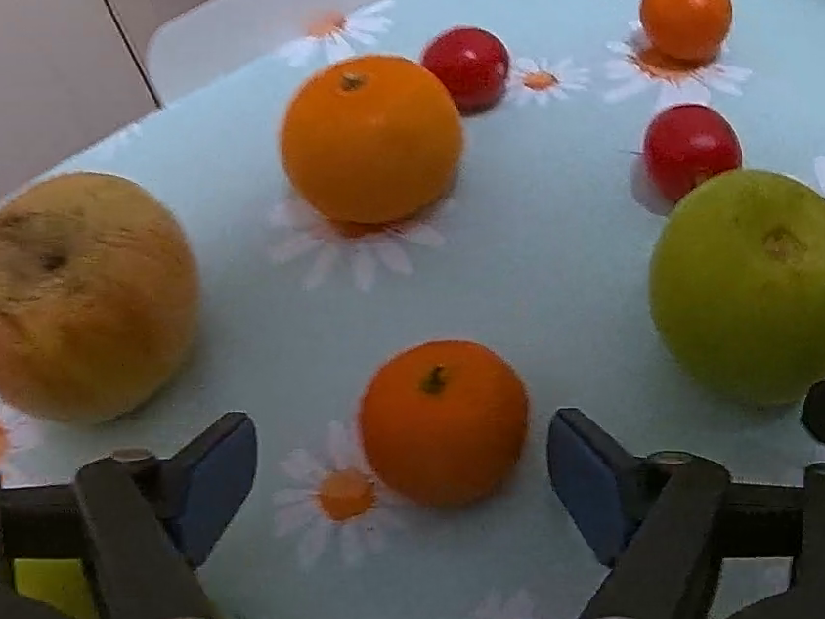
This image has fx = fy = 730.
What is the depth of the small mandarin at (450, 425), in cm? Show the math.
Actual span ~ 3.8 cm
Endpoints: (357, 425), (528, 425)
Apparent span = 528 - 357 = 171 px
Distance = focal length * actual span / apparent span = 730 * 3.8 / 171 = 16.2 cm
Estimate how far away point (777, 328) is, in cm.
13.4
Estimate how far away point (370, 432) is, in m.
0.159
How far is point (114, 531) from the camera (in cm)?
8.0
